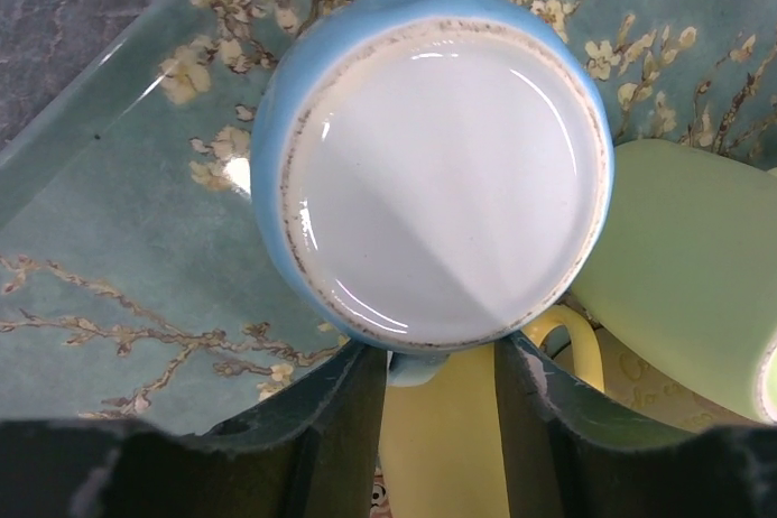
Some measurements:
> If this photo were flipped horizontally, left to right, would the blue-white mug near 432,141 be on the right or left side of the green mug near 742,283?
Right
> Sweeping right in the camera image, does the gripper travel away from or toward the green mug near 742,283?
Toward
